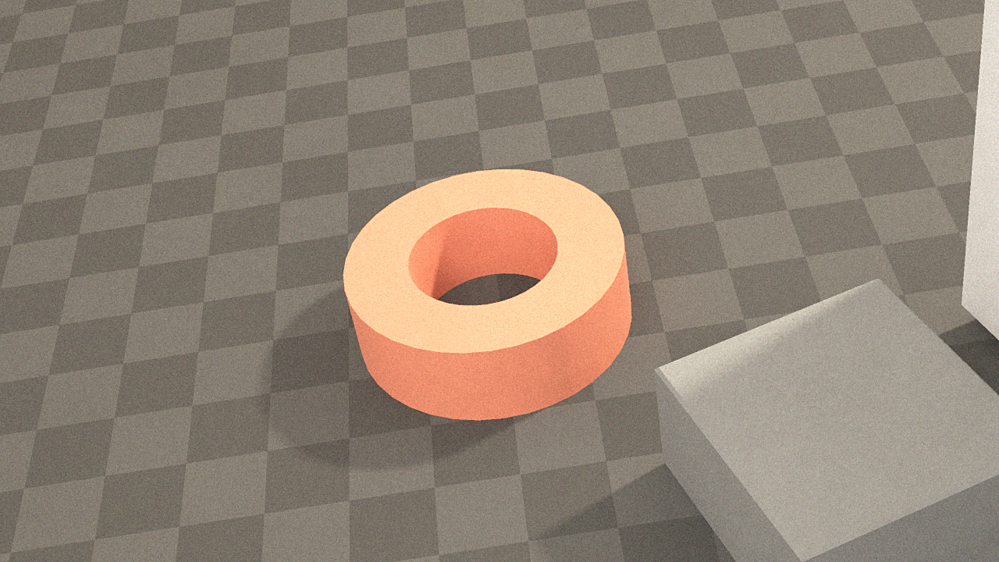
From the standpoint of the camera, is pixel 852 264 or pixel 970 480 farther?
pixel 852 264

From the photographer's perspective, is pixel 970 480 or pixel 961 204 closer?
pixel 970 480

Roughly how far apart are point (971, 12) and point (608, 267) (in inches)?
5.90

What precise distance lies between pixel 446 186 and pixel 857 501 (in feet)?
0.426

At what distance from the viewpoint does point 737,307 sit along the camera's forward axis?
1.075 feet

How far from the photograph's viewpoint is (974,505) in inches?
9.98

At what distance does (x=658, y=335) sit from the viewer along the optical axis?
0.324 m

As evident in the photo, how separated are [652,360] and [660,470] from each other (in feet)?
0.101

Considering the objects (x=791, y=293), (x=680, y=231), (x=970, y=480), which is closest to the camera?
(x=970, y=480)

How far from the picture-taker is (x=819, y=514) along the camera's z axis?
0.249 metres

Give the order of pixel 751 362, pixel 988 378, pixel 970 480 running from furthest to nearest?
pixel 988 378
pixel 751 362
pixel 970 480

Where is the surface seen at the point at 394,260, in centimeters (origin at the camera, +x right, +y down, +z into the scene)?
(-2.2, -0.4, 32.5)

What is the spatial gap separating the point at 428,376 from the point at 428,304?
1.5cm

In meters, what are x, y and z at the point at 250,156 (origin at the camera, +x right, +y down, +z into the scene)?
(-0.064, -0.032, 0.396)

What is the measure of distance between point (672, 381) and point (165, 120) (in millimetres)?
195

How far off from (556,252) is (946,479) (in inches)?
4.19

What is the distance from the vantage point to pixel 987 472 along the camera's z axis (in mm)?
251

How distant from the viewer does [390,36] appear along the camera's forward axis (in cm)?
43.2

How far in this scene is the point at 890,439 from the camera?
0.850ft

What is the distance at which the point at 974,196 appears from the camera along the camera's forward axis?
0.959 ft

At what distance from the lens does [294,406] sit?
0.323 m

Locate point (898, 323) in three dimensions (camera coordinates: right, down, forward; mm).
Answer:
(73, 8, 280)
